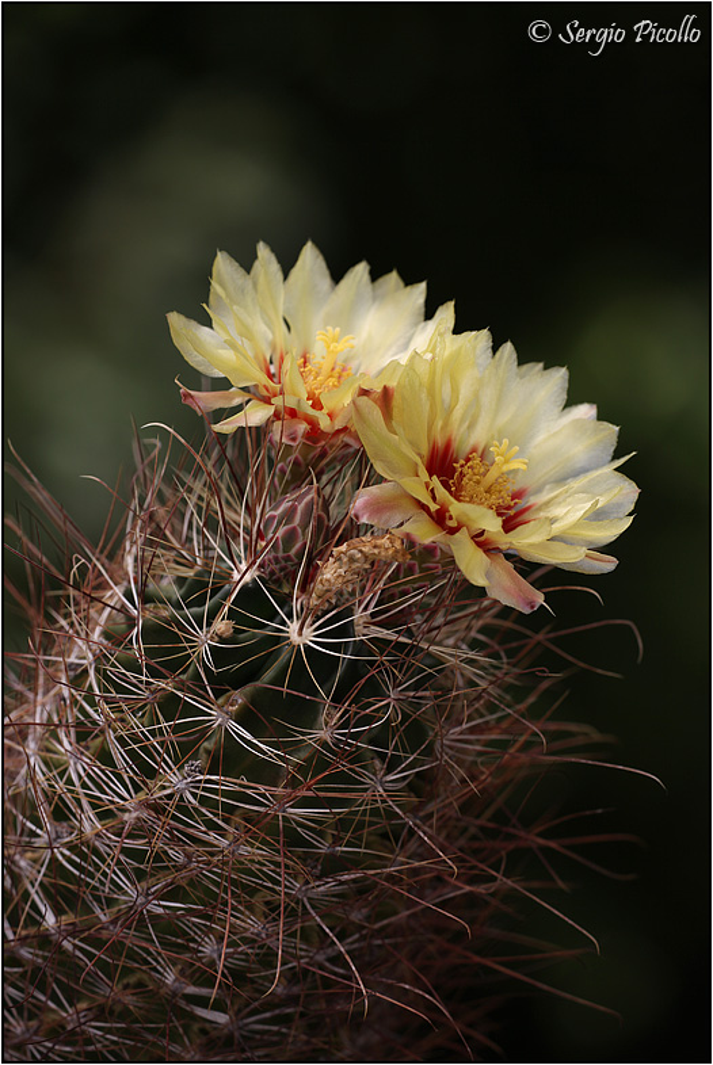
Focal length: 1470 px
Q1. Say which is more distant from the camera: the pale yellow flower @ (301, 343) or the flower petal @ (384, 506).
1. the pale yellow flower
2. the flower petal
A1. 1

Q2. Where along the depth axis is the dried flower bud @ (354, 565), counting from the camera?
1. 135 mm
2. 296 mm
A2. 2

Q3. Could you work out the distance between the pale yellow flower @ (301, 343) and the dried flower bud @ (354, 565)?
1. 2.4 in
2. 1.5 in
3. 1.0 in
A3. 1

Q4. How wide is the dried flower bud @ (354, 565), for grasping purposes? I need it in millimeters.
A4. 8 mm.

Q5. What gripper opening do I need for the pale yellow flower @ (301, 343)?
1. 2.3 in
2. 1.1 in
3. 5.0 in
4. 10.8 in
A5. 1

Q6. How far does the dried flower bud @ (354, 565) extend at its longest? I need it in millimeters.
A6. 22 mm.

